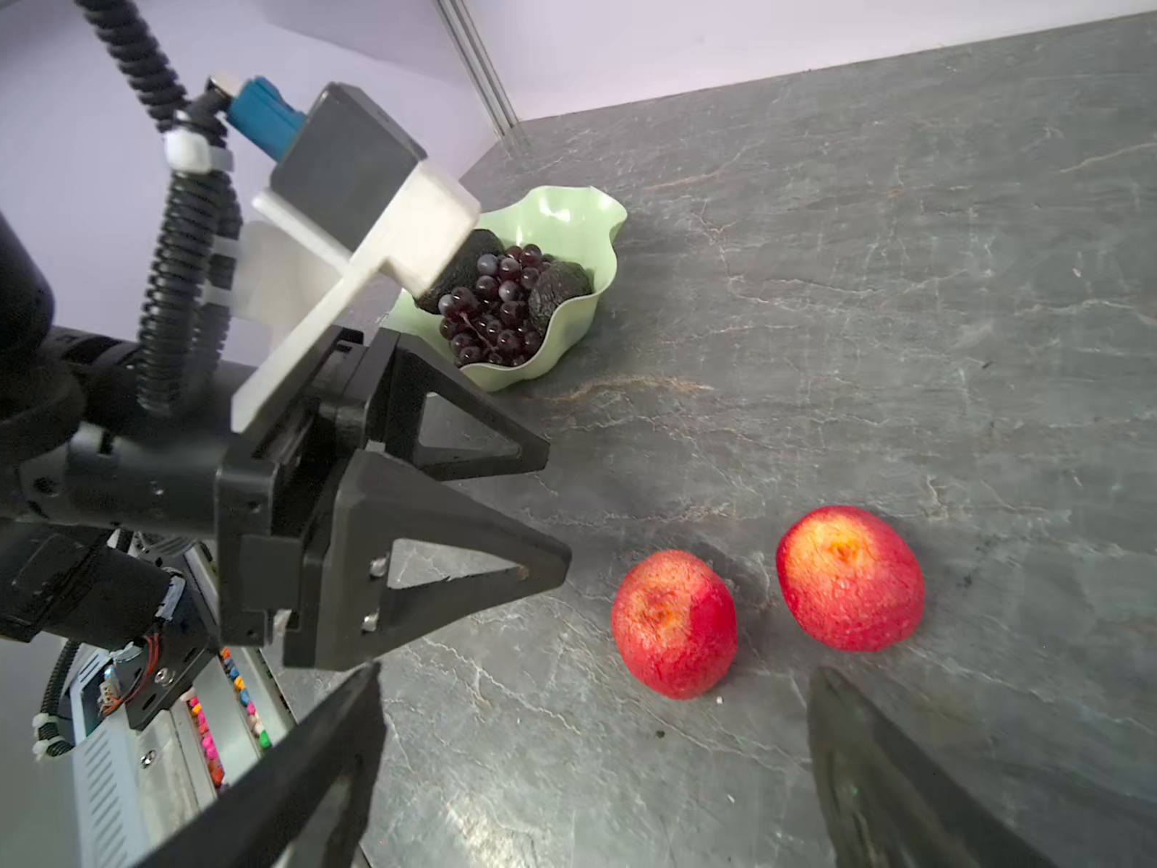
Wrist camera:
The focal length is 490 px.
Please provide the camera-relative position of the apple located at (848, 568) as an (x, y, z) triple in cm, using the convention x right, y up, z backward.
Answer:
[9.6, -5.2, -18.2]
